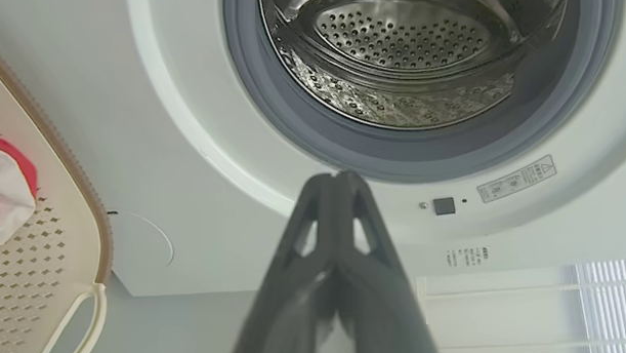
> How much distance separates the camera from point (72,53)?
0.499 m
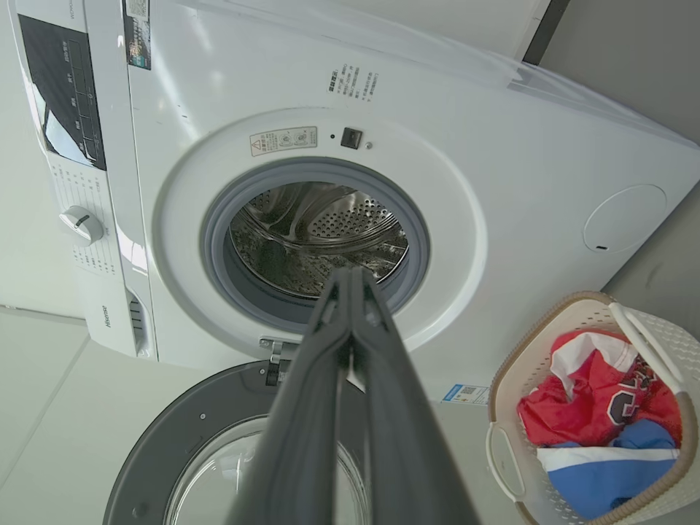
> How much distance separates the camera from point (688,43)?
0.530 m
